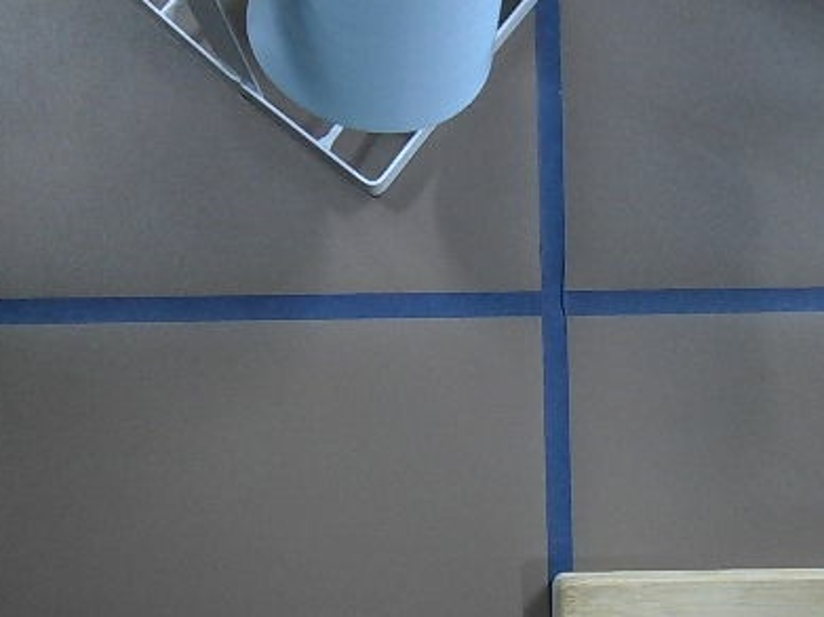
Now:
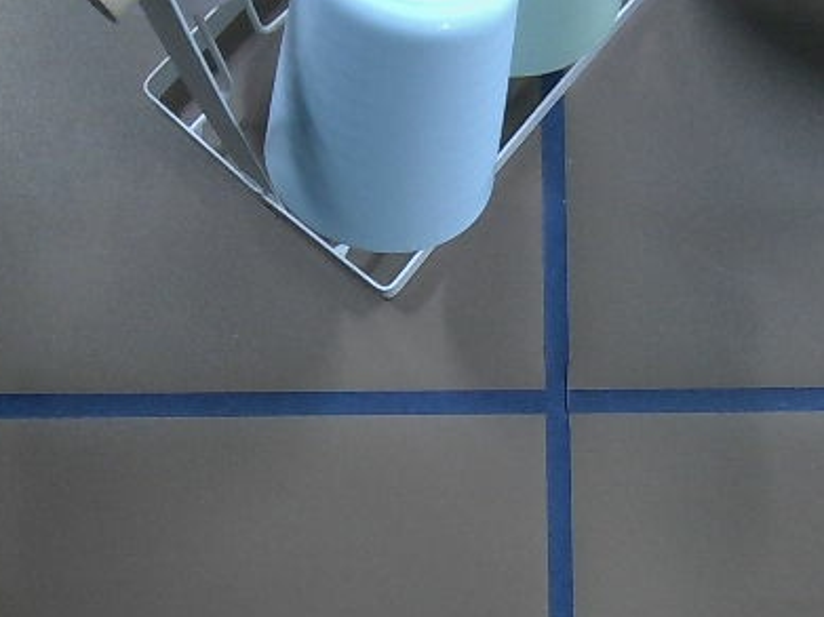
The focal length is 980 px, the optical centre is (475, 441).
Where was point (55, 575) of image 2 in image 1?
[32, 489]
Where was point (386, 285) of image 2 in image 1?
[374, 180]
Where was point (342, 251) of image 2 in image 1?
[331, 136]
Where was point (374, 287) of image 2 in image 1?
[361, 182]
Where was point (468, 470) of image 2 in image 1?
[462, 375]
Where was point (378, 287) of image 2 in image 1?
[365, 182]
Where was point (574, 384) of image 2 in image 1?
[571, 285]
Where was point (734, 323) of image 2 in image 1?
[736, 220]
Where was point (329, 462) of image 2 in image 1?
[317, 368]
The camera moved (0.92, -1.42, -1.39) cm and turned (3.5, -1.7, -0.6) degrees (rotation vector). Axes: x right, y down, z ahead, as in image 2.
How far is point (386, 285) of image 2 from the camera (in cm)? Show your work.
In image 1: (374, 180)
Lens distortion: small
Corrected for the turn = (374, 180) rotated by (-3.5, 1.7, 0.6) degrees = (407, 243)
Parallax in y = 243 - 285 = -42 px
Pixels from centre = 243 - 441 = -198 px
Depth = (focal length * move down - pixels from centre * move ahead) / parallax = (980 * (-1.42) - (-198) * (-1.39)) / (-42) = (-1391.6 - 275.22) / (-42) = -1666.82 / (-42) = 39.7 cm
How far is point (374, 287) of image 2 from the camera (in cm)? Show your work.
In image 1: (361, 182)
Lens distortion: small
Corrected for the turn = (361, 182) rotated by (-3.5, 1.7, 0.6) degrees = (394, 245)
Parallax in y = 245 - 287 = -42 px
Pixels from centre = 245 - 441 = -196 px
Depth = (focal length * move down - pixels from centre * move ahead) / parallax = (980 * (-1.42) - (-196) * (-1.39)) / (-42) = (-1391.6 - 272.44) / (-42) = -1664.04 / (-42) = 39.6 cm
